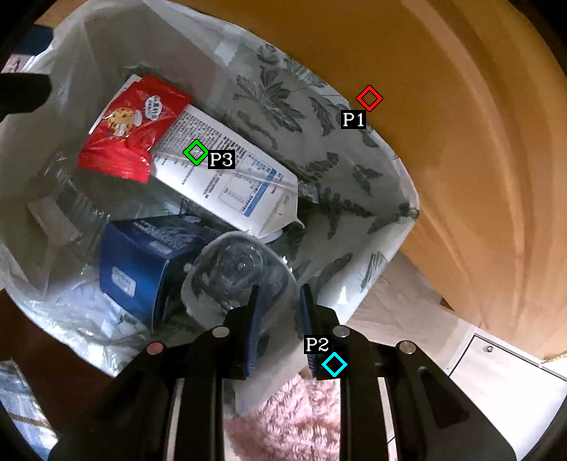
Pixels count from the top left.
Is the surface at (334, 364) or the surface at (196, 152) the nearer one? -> surface at (334, 364)
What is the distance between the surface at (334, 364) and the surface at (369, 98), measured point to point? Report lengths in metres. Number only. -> 0.125
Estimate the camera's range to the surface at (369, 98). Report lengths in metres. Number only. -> 0.092
